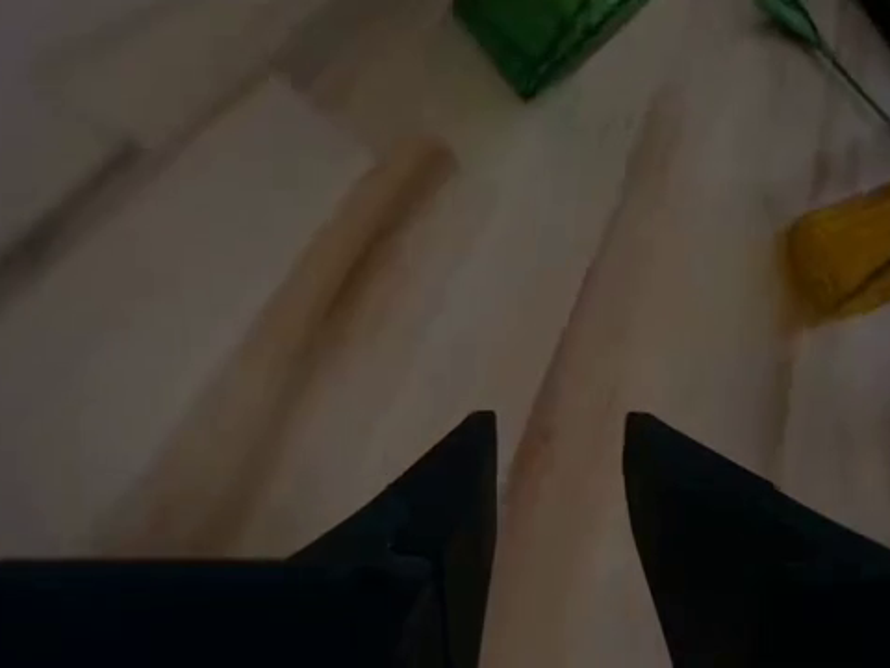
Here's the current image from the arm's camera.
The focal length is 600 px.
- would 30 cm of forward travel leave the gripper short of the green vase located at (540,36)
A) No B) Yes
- A
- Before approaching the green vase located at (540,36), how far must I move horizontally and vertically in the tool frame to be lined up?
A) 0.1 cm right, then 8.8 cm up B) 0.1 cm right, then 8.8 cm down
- A
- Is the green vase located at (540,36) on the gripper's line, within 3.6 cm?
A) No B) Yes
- A
